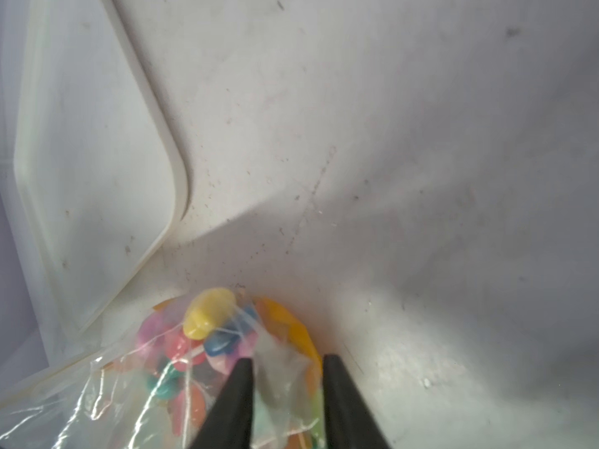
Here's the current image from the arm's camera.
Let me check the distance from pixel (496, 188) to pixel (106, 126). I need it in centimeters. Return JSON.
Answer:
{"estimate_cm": 26.7}
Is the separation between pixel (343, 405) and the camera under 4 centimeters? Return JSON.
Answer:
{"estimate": false}
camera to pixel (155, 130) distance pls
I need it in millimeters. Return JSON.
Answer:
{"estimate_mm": 161}
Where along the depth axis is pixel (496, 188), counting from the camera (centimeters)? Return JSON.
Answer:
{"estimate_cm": 8.9}
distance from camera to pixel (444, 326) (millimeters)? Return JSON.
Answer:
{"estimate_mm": 106}
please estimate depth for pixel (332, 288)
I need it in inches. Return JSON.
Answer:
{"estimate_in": 5.1}
